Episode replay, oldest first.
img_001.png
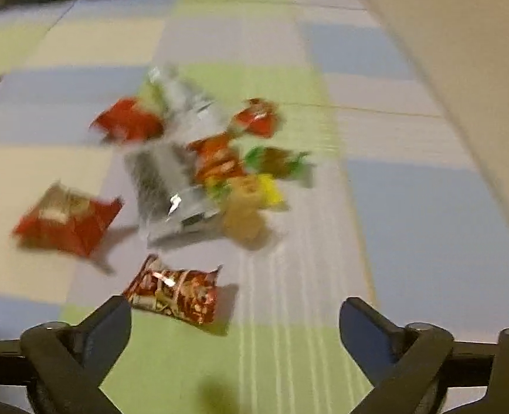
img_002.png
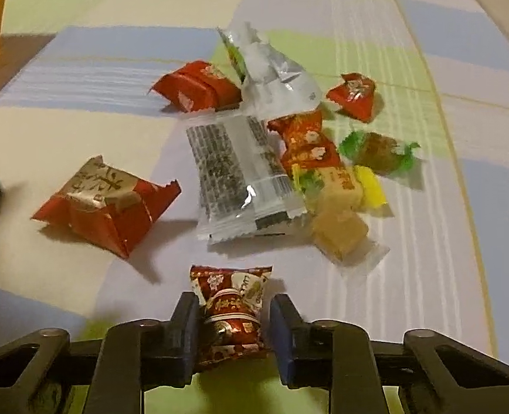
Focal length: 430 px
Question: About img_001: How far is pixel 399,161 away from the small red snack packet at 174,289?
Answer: 20.9 centimeters

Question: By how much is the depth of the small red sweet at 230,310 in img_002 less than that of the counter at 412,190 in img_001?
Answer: 17.1 centimeters

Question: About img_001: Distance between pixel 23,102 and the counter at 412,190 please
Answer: 36.6 centimeters

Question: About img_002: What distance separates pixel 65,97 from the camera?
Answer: 30.0 centimeters

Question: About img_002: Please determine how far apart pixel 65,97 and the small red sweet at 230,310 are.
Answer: 23.8 centimeters

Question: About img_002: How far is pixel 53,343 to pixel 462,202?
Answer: 21.4 centimeters

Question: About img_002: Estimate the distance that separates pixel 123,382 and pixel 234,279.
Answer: 8.2 centimeters

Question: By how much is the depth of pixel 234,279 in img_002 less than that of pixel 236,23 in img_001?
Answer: 38.0 centimeters

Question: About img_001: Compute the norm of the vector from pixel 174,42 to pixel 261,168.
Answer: 25.9 centimeters

